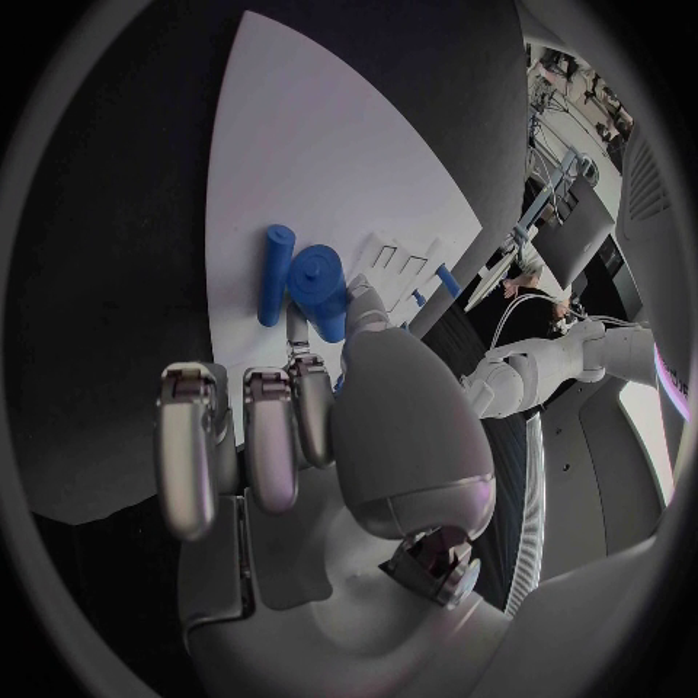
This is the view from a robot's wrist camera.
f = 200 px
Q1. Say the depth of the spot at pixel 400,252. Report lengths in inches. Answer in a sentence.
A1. From the lens, the spot at pixel 400,252 is about 5.7 inches away.

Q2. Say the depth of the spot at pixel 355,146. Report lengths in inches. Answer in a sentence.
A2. From the lens, the spot at pixel 355,146 is about 3.0 inches away.

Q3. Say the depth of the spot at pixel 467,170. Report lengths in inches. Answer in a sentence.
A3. From the lens, the spot at pixel 467,170 is about 5.5 inches away.

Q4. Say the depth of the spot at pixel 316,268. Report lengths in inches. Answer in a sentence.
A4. From the lens, the spot at pixel 316,268 is about 4.1 inches away.

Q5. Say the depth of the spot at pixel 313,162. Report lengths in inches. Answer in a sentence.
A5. From the lens, the spot at pixel 313,162 is about 2.9 inches away.

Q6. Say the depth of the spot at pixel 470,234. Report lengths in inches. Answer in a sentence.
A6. From the lens, the spot at pixel 470,234 is about 10.0 inches away.

